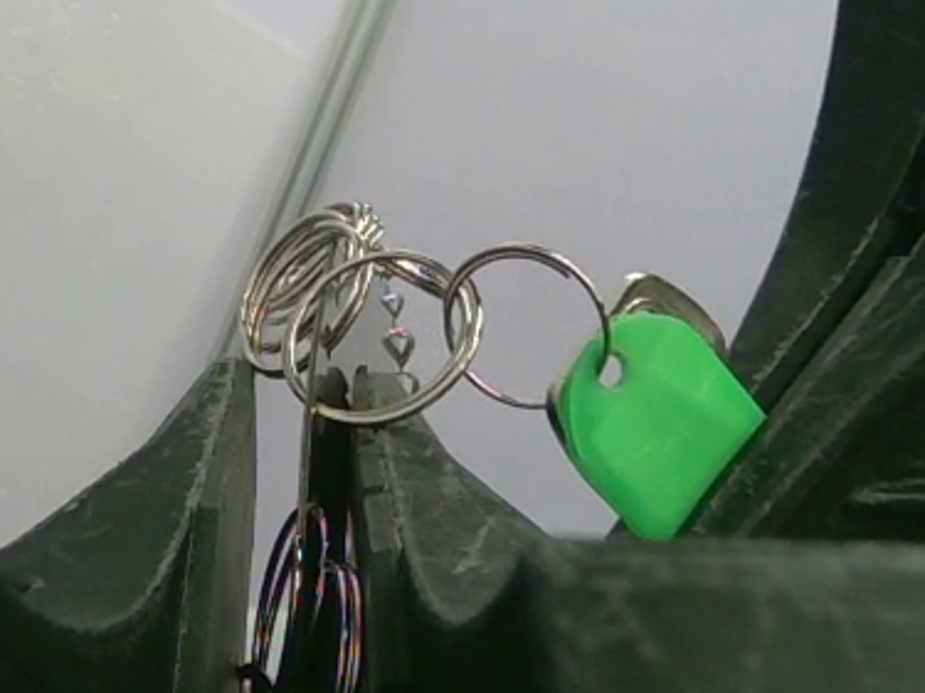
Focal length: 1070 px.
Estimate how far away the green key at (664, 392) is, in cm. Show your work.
True size ≈ 2.3 cm
Opposite edges: (592, 485), (714, 329)
Size in pixels = √((714 − 592)² + (485 − 329)²) = 198 px
Depth = focal length × true size ÷ size in pixels = 1070 × 2.3 ÷ 198 = 12.4 cm
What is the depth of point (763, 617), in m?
0.033
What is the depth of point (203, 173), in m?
0.953
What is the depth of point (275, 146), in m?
1.011
